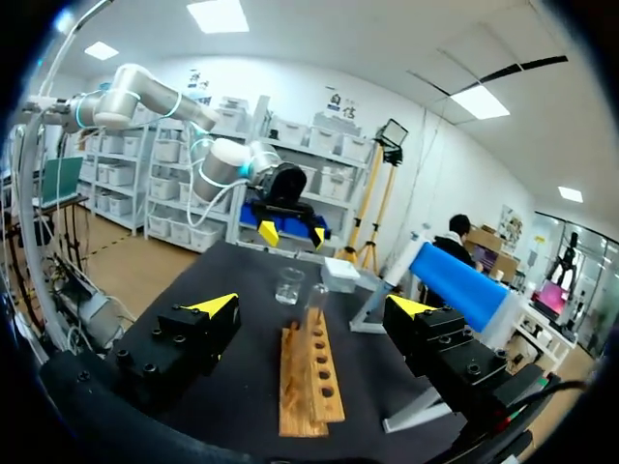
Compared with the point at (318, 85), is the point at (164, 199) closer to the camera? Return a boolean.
true
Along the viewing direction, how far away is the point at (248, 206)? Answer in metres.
1.92
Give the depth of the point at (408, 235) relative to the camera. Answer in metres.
2.65
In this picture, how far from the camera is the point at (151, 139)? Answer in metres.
1.79
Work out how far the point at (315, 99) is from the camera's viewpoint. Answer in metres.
2.17
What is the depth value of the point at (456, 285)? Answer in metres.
0.25
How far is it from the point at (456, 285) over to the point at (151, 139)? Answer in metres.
2.99
